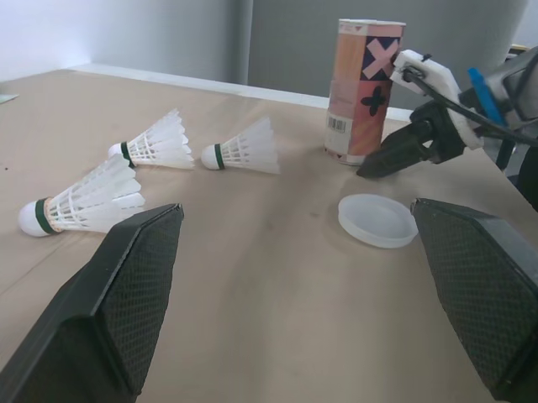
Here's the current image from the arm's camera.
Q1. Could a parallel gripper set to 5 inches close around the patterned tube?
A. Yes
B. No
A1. A

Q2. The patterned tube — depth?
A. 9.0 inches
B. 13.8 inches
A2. B

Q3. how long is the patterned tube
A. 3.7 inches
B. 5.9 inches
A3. B

